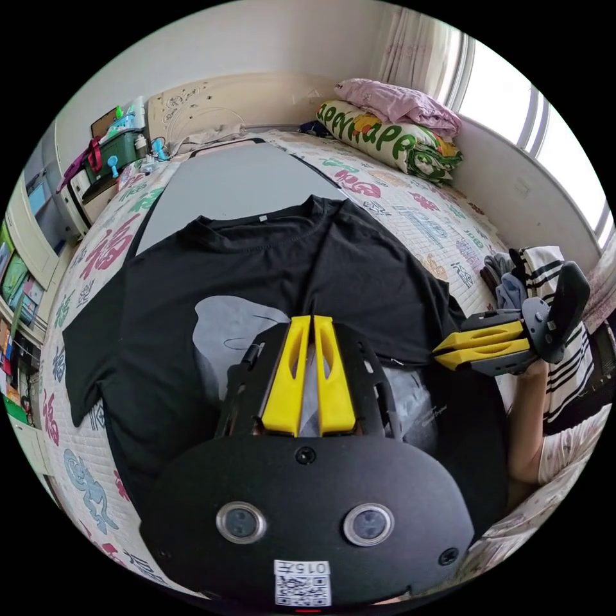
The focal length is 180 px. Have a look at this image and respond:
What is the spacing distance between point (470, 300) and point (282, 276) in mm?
454

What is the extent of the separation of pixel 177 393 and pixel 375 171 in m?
1.165

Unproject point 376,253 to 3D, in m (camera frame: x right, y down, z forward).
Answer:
(0.130, -0.121, 0.330)

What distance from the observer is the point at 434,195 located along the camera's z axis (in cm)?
75.4

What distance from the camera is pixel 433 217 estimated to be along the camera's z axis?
1.812ft

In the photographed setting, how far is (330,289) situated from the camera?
27.9 centimetres

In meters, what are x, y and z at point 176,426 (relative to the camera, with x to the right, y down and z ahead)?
(-0.172, 0.141, 0.165)

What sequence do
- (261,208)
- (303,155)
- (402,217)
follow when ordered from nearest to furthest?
(261,208) < (402,217) < (303,155)

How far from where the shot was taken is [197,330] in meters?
0.228

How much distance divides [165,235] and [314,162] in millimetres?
716

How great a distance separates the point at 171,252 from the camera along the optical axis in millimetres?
293

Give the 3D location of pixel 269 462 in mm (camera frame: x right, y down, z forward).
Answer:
(-13, 45, 44)

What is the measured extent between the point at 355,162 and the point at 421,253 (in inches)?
32.32

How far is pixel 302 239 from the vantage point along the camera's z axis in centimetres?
33.2

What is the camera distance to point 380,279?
30.2cm

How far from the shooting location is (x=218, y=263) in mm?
286

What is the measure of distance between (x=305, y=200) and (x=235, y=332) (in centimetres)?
38.4

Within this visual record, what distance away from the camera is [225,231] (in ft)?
1.049

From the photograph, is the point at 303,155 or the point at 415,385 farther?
the point at 303,155

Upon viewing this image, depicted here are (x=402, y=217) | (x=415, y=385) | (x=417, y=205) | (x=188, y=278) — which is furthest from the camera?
(x=417, y=205)

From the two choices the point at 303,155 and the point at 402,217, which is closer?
the point at 402,217

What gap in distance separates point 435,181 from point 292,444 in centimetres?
169.5
